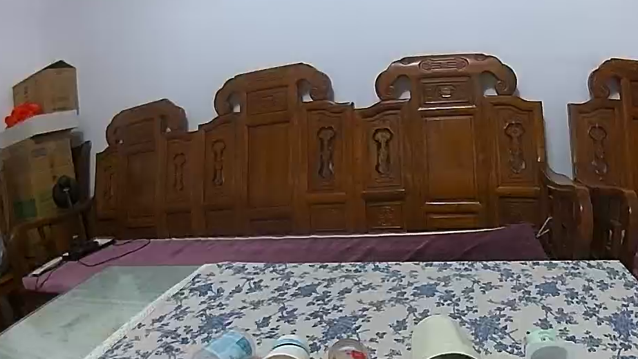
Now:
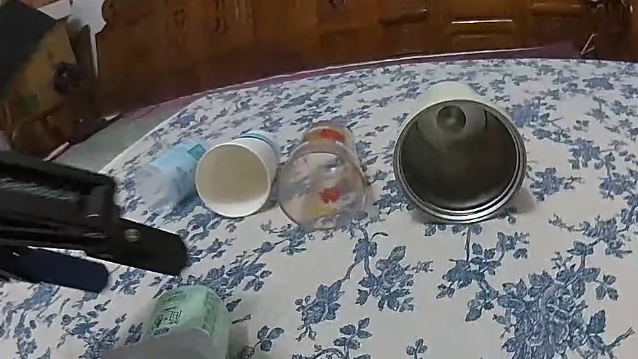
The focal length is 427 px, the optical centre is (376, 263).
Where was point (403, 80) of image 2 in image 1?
[392, 281]
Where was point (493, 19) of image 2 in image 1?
[463, 201]
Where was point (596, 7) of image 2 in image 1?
[552, 194]
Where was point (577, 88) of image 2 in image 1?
[530, 296]
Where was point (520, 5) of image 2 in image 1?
[487, 188]
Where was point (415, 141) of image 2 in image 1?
out of view
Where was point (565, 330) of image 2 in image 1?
out of view
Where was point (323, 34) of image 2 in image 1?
[310, 203]
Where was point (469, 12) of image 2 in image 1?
[442, 193]
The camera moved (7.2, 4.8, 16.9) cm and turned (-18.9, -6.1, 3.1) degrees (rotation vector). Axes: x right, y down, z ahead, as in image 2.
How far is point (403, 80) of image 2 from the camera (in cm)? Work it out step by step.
Same point in image 1: (392, 281)
Lens distortion: too large to triangulate
Depth by eye ~ 63.0 cm
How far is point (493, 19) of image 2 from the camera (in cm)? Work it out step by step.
Same point in image 1: (463, 201)
Lens distortion: too large to triangulate
Depth by eye ~ 113.8 cm
